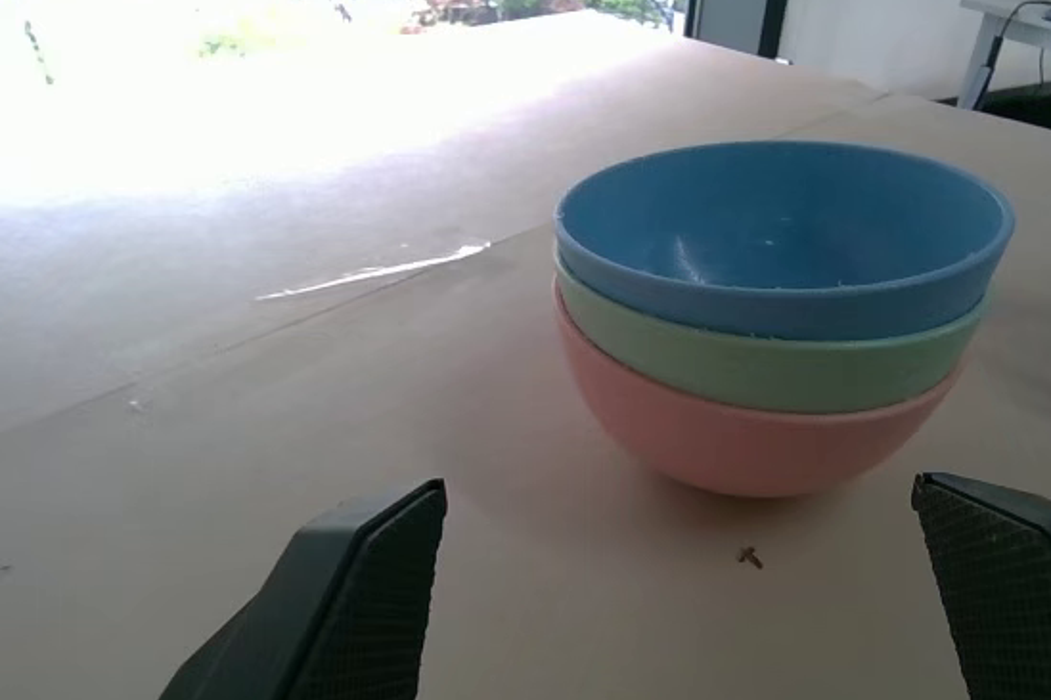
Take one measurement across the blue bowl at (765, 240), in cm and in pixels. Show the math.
Actual size ≈ 11.6 cm
Edge pixels: (558, 240), (1007, 240)
Size in pixels = 1007 - 558 = 449 px
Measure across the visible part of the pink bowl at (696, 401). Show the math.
Actual size ≈ 9.6 cm
Edge pixels: (578, 379), (905, 441)
Size in pixels = √((905 - 578)² + (441 - 379)²) = 333 px
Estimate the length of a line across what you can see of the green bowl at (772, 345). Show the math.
Actual size ≈ 10.0 cm
Edge pixels: (583, 329), (956, 361)
Size in pixels = √((956 - 583)² + (361 - 329)²) = 374 px
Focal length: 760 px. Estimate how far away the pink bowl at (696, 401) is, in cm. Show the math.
Depth = focal length · actual size / size in pixels = 760 · 9.6 / 333 = 21.9 cm
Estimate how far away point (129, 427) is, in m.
0.267
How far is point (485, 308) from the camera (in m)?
0.344
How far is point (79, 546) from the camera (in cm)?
22.2
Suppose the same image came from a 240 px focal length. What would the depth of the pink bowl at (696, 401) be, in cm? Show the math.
Depth = focal length · actual size / size in pixels = 240 · 9.6 / 333 = 6.9 cm
